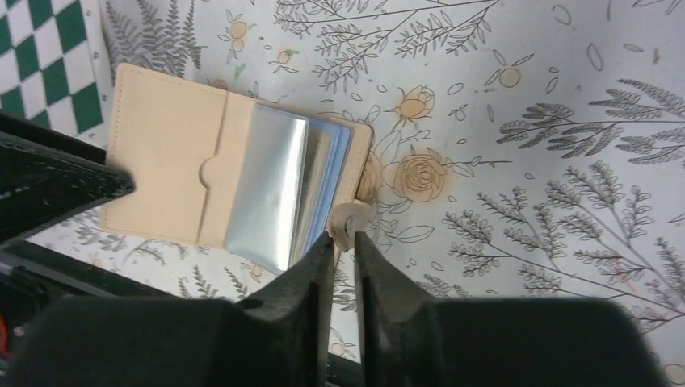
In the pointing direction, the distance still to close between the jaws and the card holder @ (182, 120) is 9.2 cm.
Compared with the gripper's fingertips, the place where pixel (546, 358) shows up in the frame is lower.
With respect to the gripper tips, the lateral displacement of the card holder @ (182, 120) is 10.0 cm left.
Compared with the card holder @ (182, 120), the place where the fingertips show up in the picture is lower.
